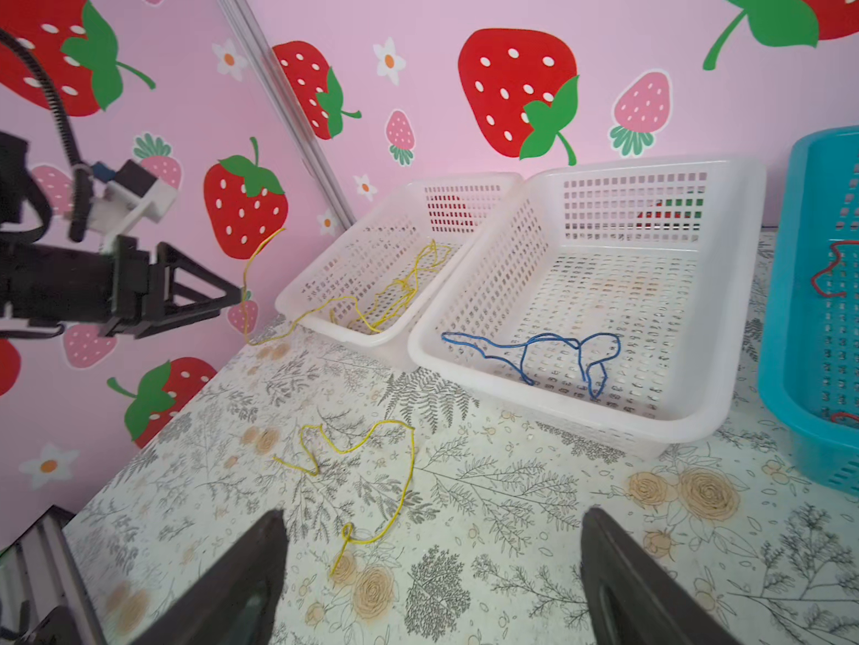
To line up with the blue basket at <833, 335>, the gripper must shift right.
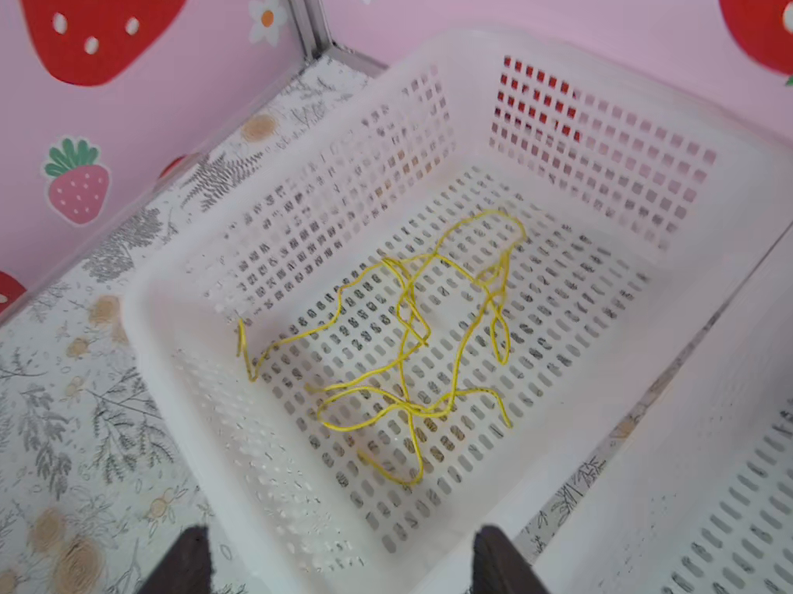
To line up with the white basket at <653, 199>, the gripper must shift right.
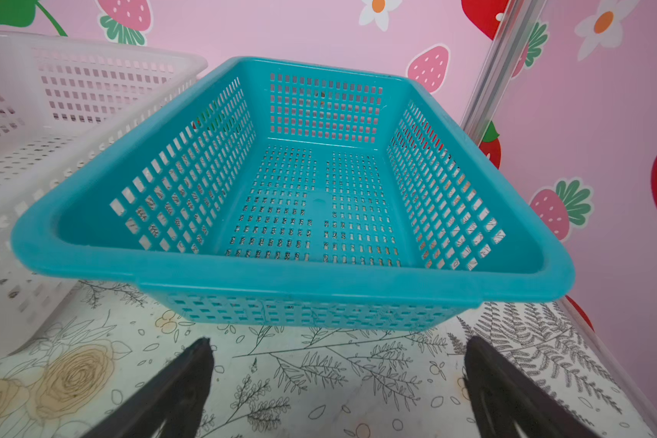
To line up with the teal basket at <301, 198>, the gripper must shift left.
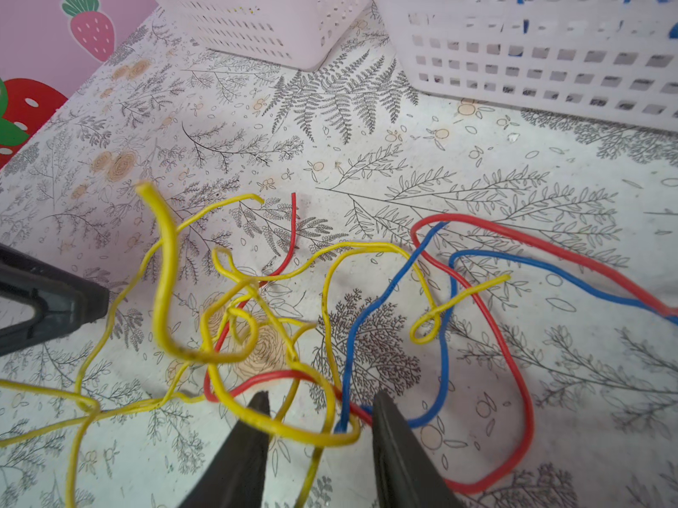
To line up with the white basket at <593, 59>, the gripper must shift right.
